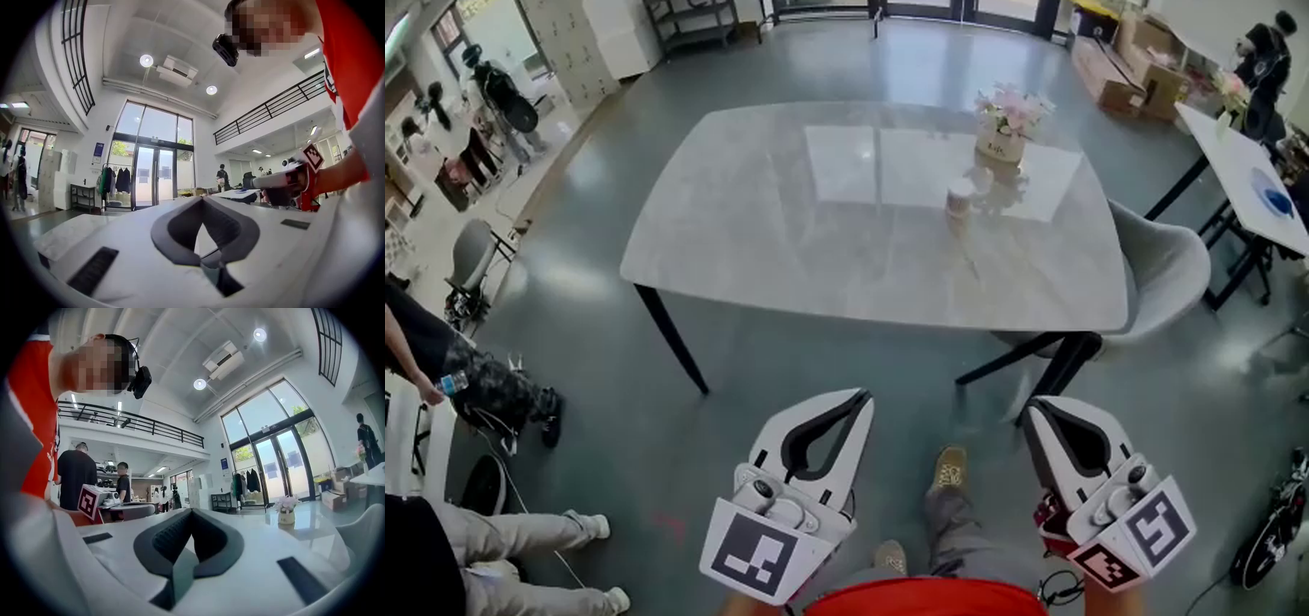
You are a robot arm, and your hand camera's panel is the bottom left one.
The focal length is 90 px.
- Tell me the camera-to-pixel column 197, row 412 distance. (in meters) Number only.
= 4.60
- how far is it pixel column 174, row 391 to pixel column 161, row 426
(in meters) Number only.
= 2.14
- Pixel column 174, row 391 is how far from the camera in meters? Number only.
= 3.64
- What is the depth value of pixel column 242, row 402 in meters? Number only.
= 3.08
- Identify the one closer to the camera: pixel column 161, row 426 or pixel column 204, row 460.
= pixel column 161, row 426
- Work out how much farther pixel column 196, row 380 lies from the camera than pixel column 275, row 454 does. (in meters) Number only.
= 0.40
